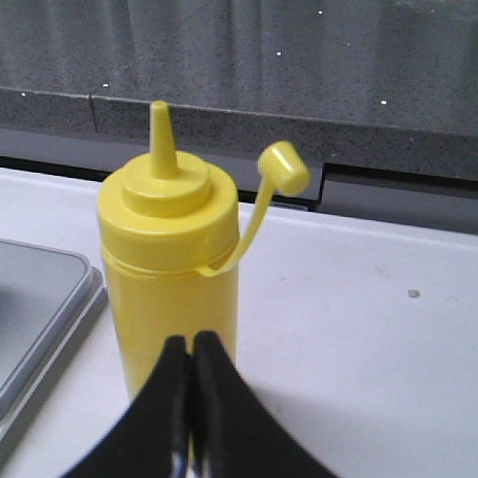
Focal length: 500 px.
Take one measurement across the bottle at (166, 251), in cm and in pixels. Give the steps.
Physical size ≈ 6.6 cm
Edges: (99, 222), (237, 282)
Size in pixels = √((237 − 99)² + (282 − 222)²) = 150 px
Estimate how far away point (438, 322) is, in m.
0.368
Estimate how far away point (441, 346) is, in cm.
35.0
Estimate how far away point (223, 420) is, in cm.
7.8
